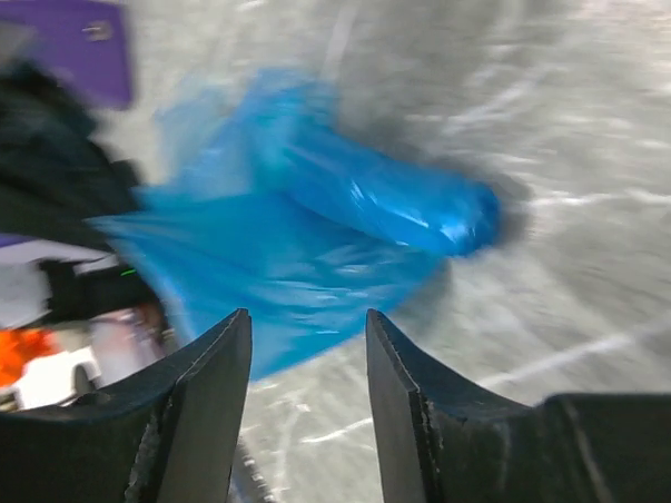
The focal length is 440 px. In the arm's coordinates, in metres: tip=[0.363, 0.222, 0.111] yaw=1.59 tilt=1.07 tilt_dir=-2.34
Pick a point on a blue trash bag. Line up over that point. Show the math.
Blue trash bag: at (282, 219)
Spot straight below the gripper: (467, 280)
Error right in the image ≈ -0.086 m
Error up in the image ≈ 0.024 m
Image right, in the arm's axes = (cos(yaw), sin(yaw)) = (cos(1.59), sin(1.59)) = (-0.019, 1.000)
Image up, in the arm's axes = (-sin(yaw), cos(yaw)) = (-1.000, -0.019)
Move = error right · image right + error up · image up = -0.086 · (-0.019, 1.000) + 0.024 · (-1.000, -0.019) = (-0.022, -0.086) m
New position = tip + move = (0.363, 0.222) + (-0.022, -0.086) = (0.341, 0.136) m
Distance to move = √((-0.022)² + (-0.086)²) = 0.089 m
Lined up before the move (within 0.02 m)? 0.089 ≥ 0.02, so no
